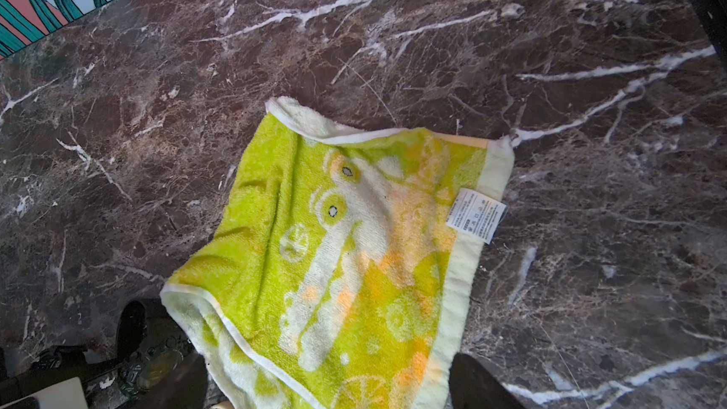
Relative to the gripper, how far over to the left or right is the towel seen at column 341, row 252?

0.5 inches to the right.

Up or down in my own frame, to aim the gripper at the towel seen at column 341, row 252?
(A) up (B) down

B

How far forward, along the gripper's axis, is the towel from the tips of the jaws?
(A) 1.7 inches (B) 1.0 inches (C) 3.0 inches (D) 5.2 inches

D

